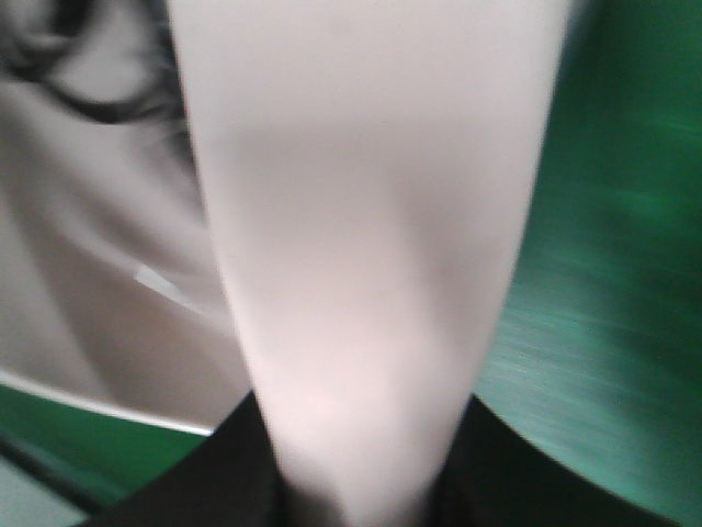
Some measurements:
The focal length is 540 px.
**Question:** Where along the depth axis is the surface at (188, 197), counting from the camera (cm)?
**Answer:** about 20.3 cm

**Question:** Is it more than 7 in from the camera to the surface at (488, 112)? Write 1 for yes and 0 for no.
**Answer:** 0

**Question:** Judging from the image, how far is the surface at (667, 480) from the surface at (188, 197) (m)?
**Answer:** about 0.194 m

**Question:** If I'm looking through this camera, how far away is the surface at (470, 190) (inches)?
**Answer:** about 3.1 in

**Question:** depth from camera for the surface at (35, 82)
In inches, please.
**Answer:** about 7.0 in

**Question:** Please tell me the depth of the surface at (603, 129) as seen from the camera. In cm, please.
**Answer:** about 15.5 cm

